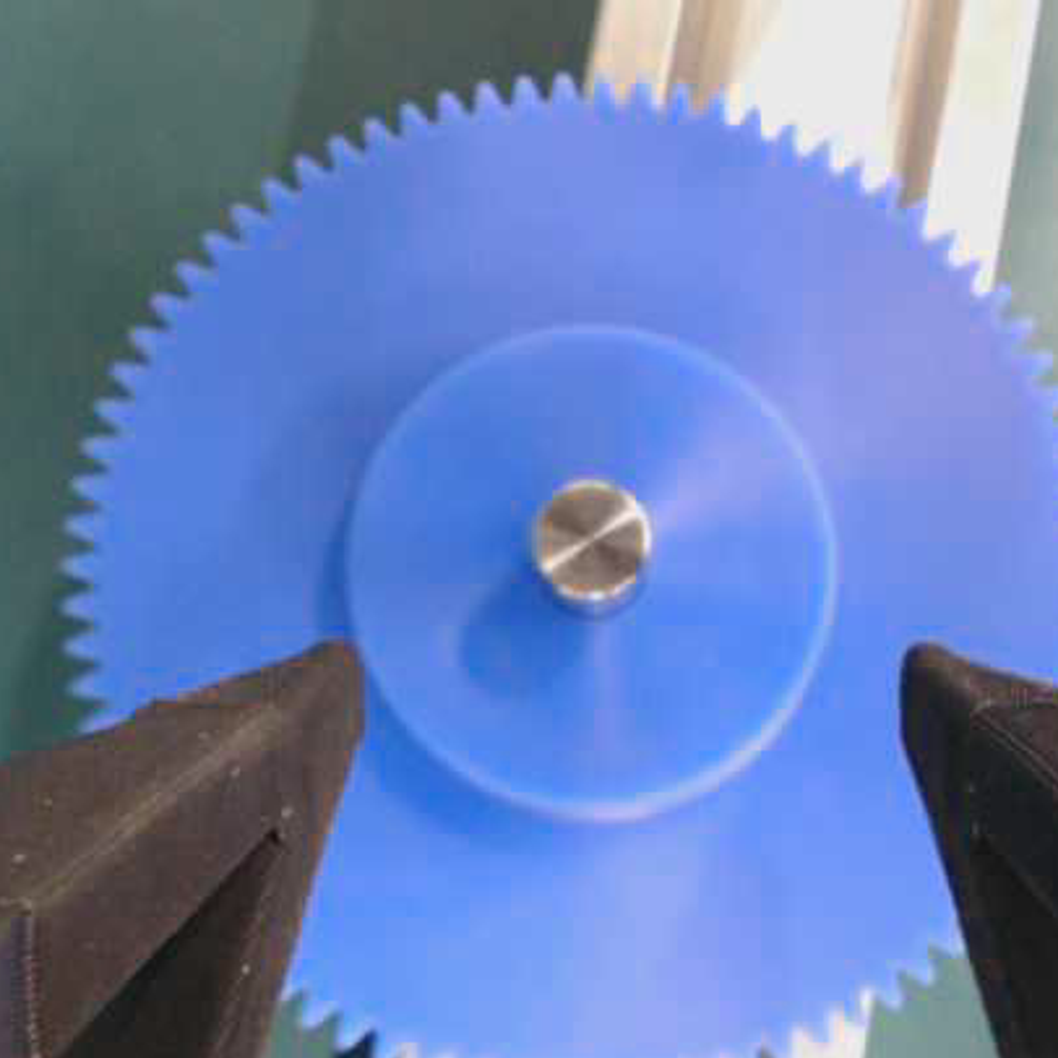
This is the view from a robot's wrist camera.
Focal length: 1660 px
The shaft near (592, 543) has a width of 1.0 cm.
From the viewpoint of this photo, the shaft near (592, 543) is 14.4 cm away.
